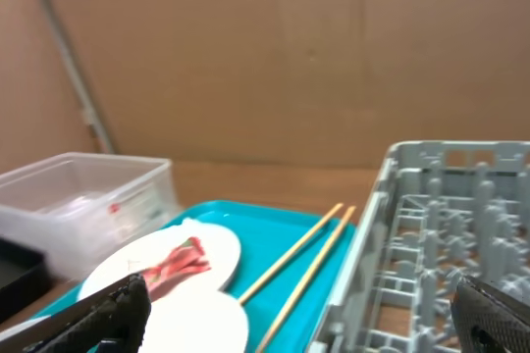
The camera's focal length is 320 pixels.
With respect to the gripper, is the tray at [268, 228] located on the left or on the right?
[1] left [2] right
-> 1
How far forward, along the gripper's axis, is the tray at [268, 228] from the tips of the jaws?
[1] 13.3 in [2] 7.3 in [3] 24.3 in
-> 1
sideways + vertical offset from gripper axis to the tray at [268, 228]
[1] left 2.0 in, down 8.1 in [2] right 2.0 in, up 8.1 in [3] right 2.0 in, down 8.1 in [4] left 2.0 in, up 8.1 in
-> 1
